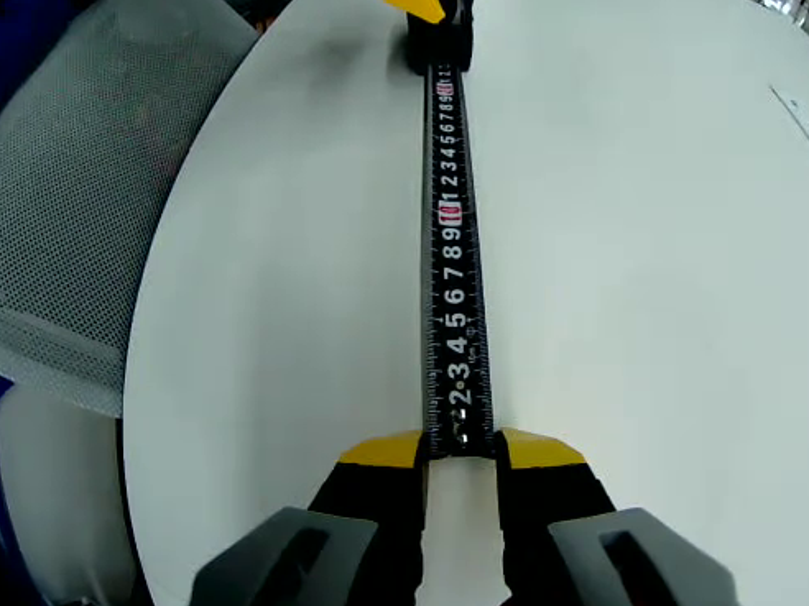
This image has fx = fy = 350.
Edge to edge, how wide is the tape measure at (x=459, y=411) in inches? No need to be exact. Don't use digits.
=> One inch.
